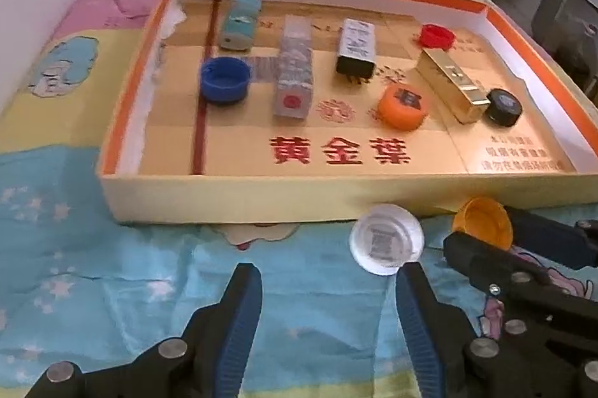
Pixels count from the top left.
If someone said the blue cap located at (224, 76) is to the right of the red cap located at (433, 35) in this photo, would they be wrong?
yes
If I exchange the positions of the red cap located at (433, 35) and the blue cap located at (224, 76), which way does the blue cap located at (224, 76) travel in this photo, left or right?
right
